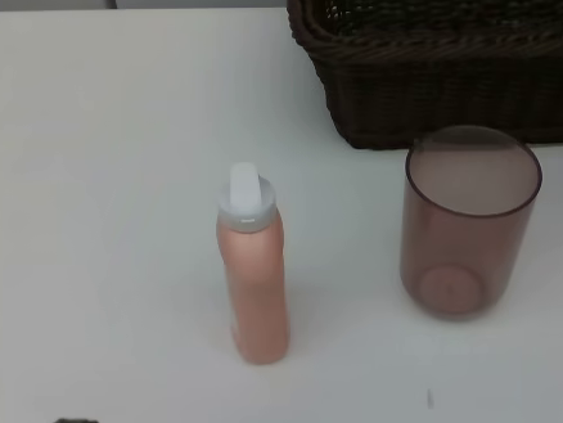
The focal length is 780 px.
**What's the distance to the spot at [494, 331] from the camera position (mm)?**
447mm

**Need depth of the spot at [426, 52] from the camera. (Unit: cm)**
46.3cm

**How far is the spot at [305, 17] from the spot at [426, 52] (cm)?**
8.3cm

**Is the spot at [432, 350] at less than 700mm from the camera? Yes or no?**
yes

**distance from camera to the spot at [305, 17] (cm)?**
49.9cm

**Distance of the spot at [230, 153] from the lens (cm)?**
55.9cm

